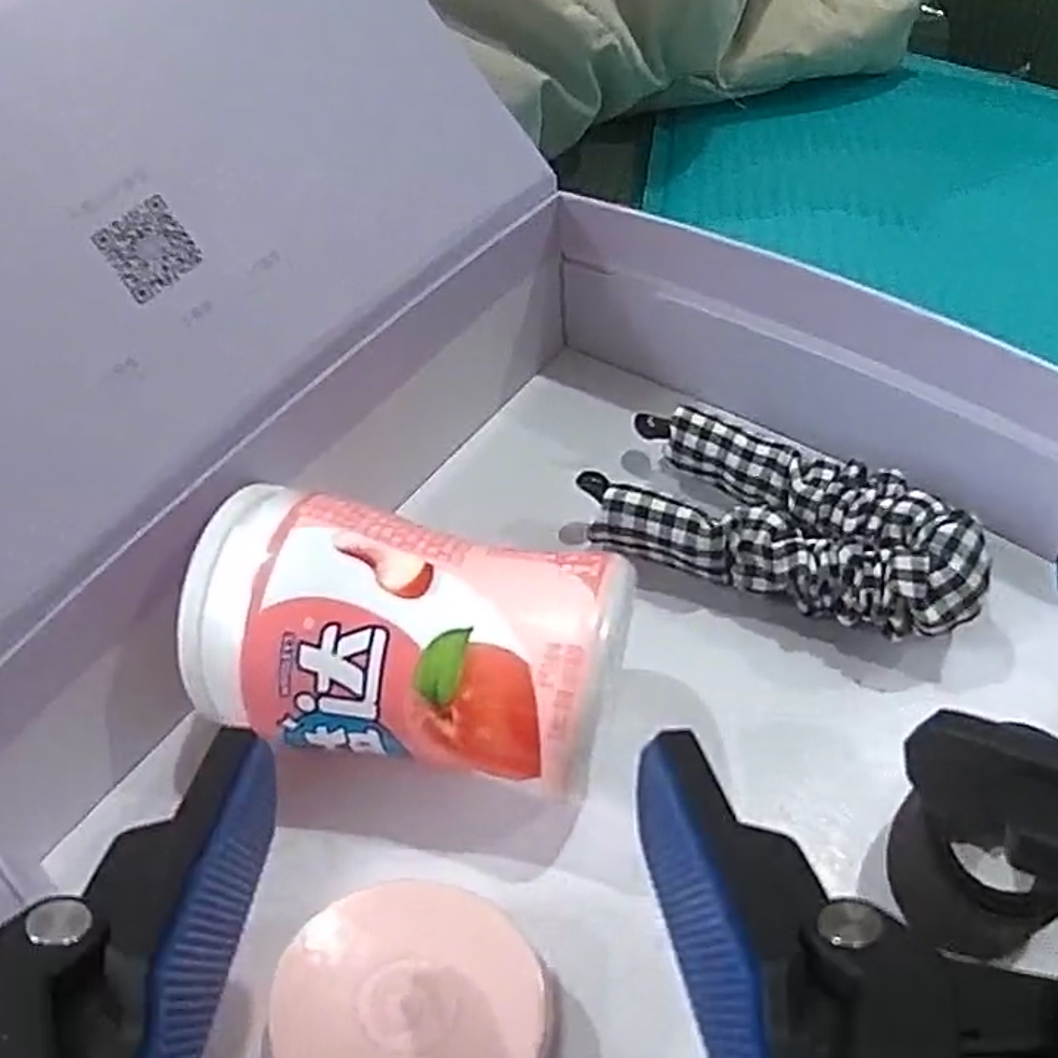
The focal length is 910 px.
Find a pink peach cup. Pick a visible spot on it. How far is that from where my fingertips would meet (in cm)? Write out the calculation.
Where the fingertips would meet: at (458, 744), depth ≈ 13.1 cm
Pink peach cup: at (408, 660), depth ≈ 16.1 cm
Ahead = object depth − fingertip depth = 16.1 − 13.1 = 3.0 cm
Right of the fingertips ≈ -0.9 cm
Down from the fingertips ≈ -0.8 cm
Total distance = √(ahead² + right² + down²) = √(3.0² + (-0.9)² + (-0.8)²) = 3.2 cm
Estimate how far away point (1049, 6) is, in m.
0.413
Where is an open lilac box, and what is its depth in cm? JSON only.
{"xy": [873, 314], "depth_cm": 20.3}
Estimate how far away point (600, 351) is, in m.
0.272
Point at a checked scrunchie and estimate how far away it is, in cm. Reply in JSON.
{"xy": [799, 528], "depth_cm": 20.4}
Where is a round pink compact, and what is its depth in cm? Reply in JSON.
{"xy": [408, 1014], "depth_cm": 13.8}
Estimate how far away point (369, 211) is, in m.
0.209
